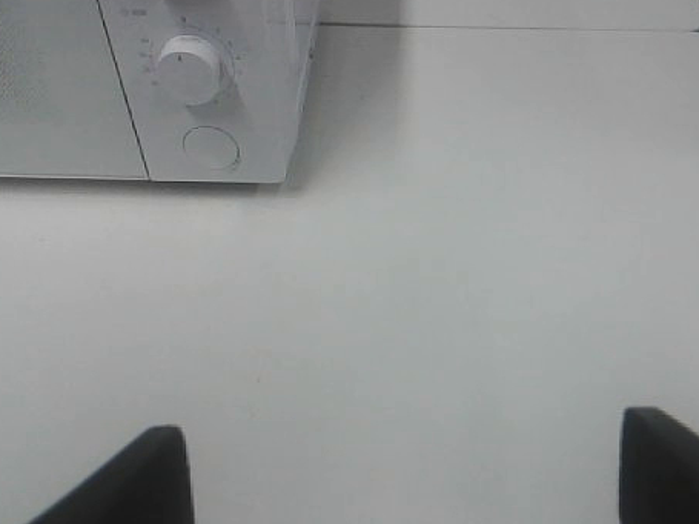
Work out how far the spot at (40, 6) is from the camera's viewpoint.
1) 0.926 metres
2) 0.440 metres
2
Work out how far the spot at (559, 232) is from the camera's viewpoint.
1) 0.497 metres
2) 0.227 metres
1
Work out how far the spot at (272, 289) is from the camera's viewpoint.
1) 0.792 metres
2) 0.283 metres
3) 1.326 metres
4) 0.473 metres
4
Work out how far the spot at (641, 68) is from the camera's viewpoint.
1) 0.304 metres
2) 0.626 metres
2
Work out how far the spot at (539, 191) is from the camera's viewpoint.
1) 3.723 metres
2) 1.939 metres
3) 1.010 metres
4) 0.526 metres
4
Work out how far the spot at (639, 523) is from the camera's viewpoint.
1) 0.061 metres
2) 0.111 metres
2
